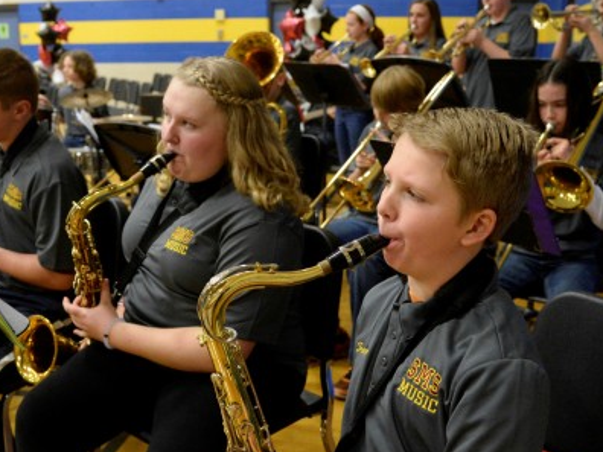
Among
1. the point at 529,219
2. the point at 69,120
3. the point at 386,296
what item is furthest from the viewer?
the point at 69,120

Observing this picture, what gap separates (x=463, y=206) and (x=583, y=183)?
1.95 metres

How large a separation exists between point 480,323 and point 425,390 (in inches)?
6.4

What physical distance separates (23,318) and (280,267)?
0.74 metres

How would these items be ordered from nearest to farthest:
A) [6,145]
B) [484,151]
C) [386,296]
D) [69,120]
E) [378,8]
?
1. [484,151]
2. [386,296]
3. [6,145]
4. [69,120]
5. [378,8]

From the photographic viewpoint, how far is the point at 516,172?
4.61ft

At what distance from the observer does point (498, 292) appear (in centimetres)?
141

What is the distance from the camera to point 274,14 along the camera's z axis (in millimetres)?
12508

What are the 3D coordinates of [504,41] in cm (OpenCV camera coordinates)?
(175, -159, 631)

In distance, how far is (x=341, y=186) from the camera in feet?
13.8

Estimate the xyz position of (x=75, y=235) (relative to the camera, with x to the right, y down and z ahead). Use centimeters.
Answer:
(-78, 3, 250)

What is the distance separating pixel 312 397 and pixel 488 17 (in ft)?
16.5

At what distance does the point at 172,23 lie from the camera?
42.2 feet

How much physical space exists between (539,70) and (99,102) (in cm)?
534

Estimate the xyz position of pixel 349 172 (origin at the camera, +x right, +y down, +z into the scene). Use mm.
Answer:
(315, -351, 4801)

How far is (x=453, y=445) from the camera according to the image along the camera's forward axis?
127cm

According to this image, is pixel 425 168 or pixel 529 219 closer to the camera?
pixel 425 168

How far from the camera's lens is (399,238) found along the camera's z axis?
4.55 ft

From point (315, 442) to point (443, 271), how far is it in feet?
6.92

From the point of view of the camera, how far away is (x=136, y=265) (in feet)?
7.98

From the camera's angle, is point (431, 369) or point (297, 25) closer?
point (431, 369)

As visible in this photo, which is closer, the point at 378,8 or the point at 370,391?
the point at 370,391

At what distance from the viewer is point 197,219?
2229 mm
